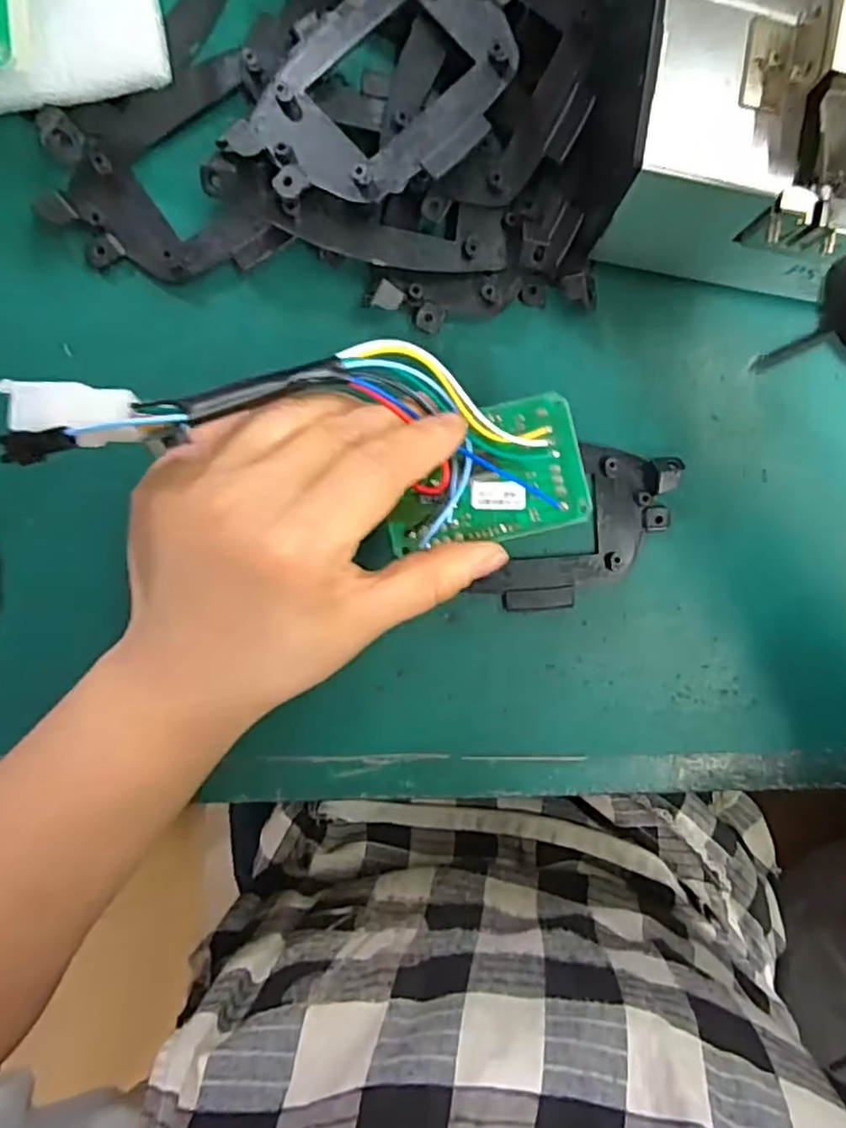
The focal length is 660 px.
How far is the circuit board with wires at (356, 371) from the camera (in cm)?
22.0
